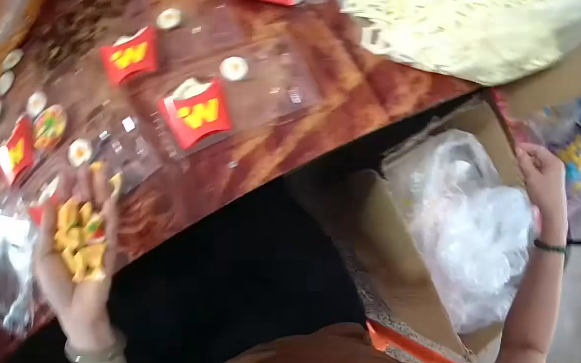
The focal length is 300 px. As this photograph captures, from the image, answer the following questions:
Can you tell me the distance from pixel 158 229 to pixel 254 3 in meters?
0.352

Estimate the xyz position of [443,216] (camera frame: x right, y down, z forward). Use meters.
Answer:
(0.384, 0.080, 0.687)

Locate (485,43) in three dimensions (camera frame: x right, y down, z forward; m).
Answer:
(0.298, -0.239, 0.374)

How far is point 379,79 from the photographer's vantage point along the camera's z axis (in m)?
0.429

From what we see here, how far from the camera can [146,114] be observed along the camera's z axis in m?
0.341

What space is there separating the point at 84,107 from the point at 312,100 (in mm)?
313

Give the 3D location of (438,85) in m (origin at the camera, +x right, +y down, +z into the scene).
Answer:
(0.248, -0.176, 0.460)

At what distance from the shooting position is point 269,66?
15.28 inches

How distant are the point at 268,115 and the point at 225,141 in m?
0.063

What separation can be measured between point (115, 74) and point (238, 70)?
0.170 meters

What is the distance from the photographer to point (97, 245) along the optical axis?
217 mm

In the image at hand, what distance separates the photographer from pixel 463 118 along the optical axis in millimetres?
865

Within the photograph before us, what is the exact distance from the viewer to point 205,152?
356mm

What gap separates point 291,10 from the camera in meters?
0.420

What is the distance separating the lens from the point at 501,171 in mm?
822

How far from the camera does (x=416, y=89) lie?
1.462ft
